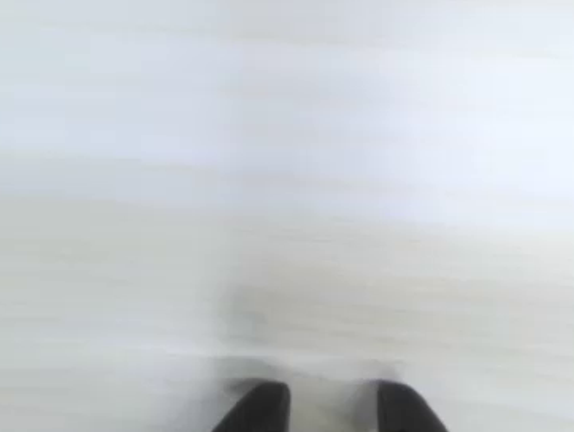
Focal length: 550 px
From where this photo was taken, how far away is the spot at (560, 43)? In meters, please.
Roughly 0.13 meters from the viewpoint.
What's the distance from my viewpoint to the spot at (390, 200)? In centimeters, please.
Somewhere near 13 centimeters.
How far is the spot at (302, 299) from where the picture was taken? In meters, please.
Its depth is about 0.13 meters.
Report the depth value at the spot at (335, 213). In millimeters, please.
The camera is 129 millimeters from the spot at (335, 213).
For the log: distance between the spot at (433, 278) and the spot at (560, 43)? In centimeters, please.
About 6 centimeters apart.
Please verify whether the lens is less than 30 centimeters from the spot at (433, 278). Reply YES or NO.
YES
